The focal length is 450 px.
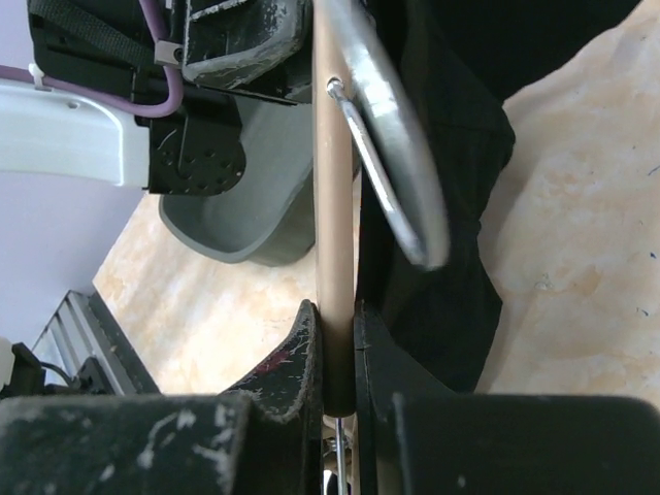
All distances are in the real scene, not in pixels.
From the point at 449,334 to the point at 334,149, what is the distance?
13.8 centimetres

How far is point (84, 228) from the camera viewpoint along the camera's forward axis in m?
0.77

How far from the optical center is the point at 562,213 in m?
0.28

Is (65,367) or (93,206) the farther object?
(93,206)

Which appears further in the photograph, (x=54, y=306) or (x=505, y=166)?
(x=54, y=306)

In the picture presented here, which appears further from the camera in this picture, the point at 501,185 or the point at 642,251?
the point at 501,185

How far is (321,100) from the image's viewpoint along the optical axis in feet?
0.38

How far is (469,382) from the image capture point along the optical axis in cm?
25.7

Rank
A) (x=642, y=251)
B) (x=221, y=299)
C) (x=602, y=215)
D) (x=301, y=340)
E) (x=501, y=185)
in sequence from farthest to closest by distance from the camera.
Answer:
(x=221, y=299) → (x=501, y=185) → (x=602, y=215) → (x=642, y=251) → (x=301, y=340)

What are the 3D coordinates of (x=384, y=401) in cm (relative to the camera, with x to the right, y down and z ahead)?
(0.9, 2.4, 7.0)

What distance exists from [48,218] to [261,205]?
1.415 feet

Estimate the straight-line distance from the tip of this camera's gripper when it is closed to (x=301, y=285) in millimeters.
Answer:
274

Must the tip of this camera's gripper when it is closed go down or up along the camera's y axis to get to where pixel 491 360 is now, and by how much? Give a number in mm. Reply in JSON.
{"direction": "down", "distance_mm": 51}

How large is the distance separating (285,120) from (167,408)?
54.7cm

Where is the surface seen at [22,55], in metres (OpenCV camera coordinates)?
(-0.436, -0.273, 0.660)

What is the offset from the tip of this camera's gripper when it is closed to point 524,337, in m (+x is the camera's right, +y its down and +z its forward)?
(0.115, 0.035, 0.121)

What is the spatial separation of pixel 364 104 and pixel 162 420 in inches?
3.66

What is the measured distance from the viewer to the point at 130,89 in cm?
27.7

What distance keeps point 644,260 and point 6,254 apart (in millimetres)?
833

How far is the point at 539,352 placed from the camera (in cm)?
26.0

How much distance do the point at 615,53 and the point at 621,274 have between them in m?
0.17

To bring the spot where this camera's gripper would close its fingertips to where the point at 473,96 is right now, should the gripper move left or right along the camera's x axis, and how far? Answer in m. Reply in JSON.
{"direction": "right", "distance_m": 0.062}

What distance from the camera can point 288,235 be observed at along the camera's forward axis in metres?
0.40

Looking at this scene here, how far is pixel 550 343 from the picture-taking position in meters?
0.26

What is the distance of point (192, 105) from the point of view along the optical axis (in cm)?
29.0

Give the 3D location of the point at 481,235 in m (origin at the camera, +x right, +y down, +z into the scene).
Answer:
(0.110, -0.009, 0.318)

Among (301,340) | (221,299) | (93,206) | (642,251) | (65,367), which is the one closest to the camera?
(301,340)
